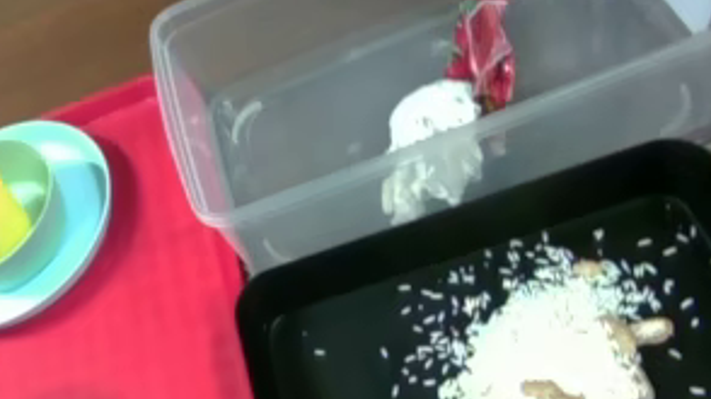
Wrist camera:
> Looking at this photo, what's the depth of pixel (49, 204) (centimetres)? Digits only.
51.2
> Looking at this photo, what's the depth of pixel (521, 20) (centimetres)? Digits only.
57.5
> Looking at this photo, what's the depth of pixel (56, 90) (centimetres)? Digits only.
64.9
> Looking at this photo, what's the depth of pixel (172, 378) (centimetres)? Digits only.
47.9
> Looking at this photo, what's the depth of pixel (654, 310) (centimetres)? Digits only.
45.6
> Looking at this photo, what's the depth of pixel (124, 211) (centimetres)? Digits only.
55.8
